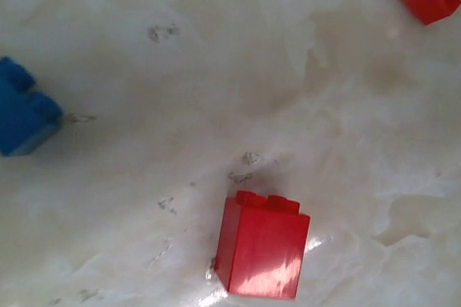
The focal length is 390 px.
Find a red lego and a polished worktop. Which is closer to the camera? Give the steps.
Red lego: at (262, 247), depth ≈ 16.4 cm
Polished worktop: at (396, 135), depth ≈ 20.6 cm
Comparison: 16.4 < 20.6
Answer: red lego
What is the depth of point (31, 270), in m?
0.17
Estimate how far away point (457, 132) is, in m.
0.21
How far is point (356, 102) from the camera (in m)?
0.20
